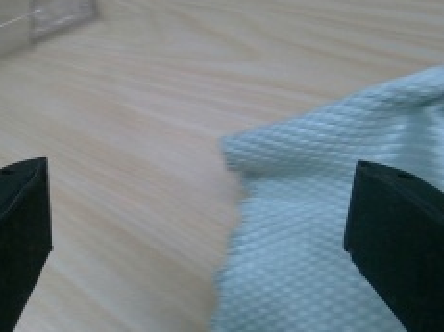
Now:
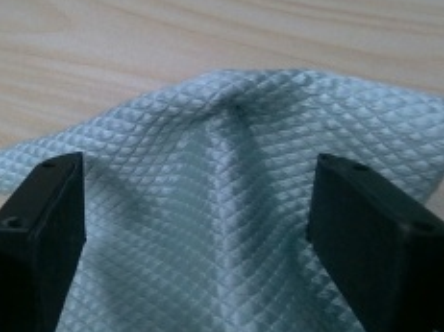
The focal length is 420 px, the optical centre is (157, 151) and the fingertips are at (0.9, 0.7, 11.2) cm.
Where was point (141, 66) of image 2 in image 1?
[322, 88]
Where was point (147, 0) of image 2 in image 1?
[323, 40]
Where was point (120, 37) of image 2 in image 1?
[301, 66]
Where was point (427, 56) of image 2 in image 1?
out of view
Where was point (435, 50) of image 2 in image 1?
out of view
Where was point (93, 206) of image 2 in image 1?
[312, 181]
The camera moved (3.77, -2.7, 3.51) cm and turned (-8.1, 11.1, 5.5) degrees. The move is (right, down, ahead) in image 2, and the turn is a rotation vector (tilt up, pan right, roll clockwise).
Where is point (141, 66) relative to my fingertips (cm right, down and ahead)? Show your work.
Match in image 1: (322, 88)
Lens distortion: small
Corrected for the turn = (322, 88) rotated by (8.1, -11.1, -5.5) degrees = (228, 19)
Disparity in x = 228 - 141 = 87 px
Pixels from centre = 228 - 157 = 71 px
Depth = (focal length * move right - pixels from centre * move ahead) / disparity = (420 * 3.77 - 71 * 3.51) / 87 = (1583.4 - 249.21) / 87 = 1334.19 / 87 = 15.3 cm
Right of the camera = (x - centre x) * depth / focal length = (141 - 157) * 15.3 / 420 = -0.6 cm
Down from the camera = (y - centre y) * depth / focal length = (66 - 151) * 15.3 / 420 = -3.1 cm
Offset = (right, down, depth) - fingertips = (-0.6, -3.1, 15.3) - (0.9, 0.7, 11.2) = (-1.5, -3.8, 4.1) cm
Would closing now pinch that exact spot? no
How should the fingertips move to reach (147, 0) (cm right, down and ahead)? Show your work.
Match in image 1: (323, 40)
Lens distortion: small
Corrected for the turn = (323, 40) rotated by (8.1, -11.1, -5.5) degrees = (226, -30)
Disparity in x = 226 - 147 = 79 px
Pixels from centre = 226 - 157 = 69 px
Depth = (focal length * move right - pixels from centre * move ahead) / disparity = (420 * 3.77 - 69 * 3.51) / 79 = (1583.4 - 242.19) / 79 = 1341.21 / 79 = 17.0 cm
Right of the camera = (x - centre x) * depth / focal length = (147 - 157) * 17.0 / 420 = -0.4 cm
Down from the camera = (y - centre y) * depth / focal length = (0 - 151) * 17.0 / 420 = -6.1 cm
Offset = (right, down, depth) - fingertips = (-0.4, -6.1, 17.0) - (0.9, 0.7, 11.2) = (-1.3, -6.8, 5.8) cm
Would closing now pinch that exact spot? no
